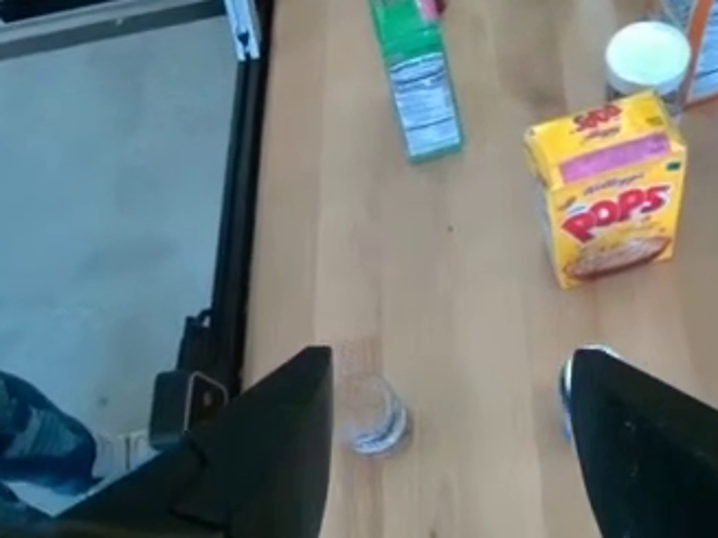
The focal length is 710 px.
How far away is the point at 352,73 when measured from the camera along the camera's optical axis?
580 mm

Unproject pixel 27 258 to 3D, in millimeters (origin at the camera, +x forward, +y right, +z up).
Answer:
(1720, -784, 26)

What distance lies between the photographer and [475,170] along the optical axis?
0.51 meters

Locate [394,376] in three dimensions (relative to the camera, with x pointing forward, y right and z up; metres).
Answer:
(0.457, 0.023, -0.069)

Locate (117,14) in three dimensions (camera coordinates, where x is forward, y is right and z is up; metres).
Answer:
(2.035, -0.683, 0.723)

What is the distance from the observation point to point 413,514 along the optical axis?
1.368 feet

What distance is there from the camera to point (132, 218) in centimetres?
169.0

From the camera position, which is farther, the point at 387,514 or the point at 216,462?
the point at 387,514

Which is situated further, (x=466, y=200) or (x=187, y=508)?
(x=466, y=200)

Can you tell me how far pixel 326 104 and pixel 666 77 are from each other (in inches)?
10.93

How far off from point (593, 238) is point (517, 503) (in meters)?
0.16

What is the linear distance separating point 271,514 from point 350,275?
0.43 meters

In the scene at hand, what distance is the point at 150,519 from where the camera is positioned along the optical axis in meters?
0.06

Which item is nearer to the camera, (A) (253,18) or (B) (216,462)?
(B) (216,462)

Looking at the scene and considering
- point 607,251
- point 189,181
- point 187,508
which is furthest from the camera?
point 189,181

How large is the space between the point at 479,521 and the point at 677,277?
192 mm

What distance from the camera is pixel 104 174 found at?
177.4 centimetres

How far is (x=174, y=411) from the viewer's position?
1.392 ft

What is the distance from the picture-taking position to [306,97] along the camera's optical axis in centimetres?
58.2

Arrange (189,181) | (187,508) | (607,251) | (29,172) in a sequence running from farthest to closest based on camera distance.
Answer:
(29,172) → (189,181) → (607,251) → (187,508)

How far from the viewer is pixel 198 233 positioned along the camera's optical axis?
1.62 metres

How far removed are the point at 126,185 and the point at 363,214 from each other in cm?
135.5

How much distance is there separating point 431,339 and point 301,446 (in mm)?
384
